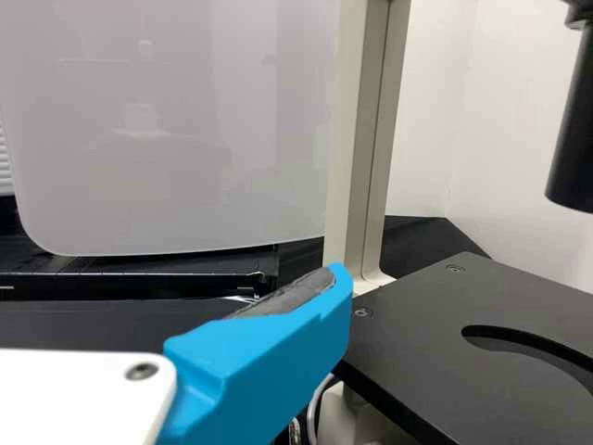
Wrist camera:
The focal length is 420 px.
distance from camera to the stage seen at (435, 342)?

22.8 centimeters.

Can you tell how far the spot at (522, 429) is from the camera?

16.9 centimeters.

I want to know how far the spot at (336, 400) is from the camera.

28.0 centimeters.

